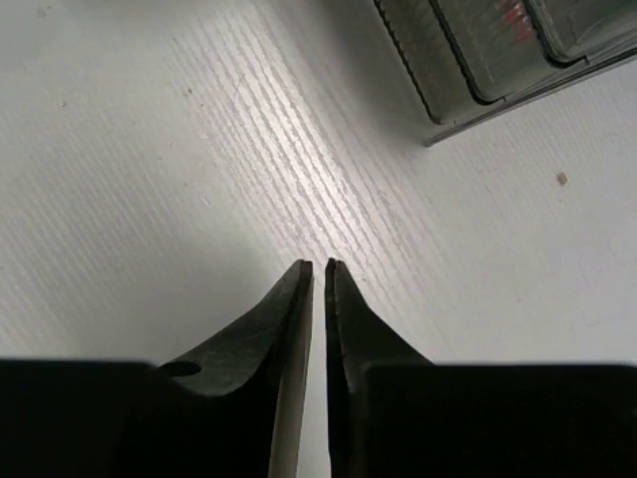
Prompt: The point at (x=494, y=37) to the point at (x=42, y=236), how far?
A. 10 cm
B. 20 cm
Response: B. 20 cm

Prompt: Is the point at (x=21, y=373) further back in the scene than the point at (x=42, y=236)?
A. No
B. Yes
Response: A. No

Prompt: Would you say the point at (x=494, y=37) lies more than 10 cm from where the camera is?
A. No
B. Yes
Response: B. Yes

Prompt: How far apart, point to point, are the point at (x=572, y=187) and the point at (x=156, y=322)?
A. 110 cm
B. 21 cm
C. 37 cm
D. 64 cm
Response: B. 21 cm

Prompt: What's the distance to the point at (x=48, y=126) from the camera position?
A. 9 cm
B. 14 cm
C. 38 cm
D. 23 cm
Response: D. 23 cm

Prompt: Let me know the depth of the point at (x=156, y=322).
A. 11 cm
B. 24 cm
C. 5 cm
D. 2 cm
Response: B. 24 cm

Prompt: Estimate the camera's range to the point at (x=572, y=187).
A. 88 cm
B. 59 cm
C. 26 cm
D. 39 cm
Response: C. 26 cm

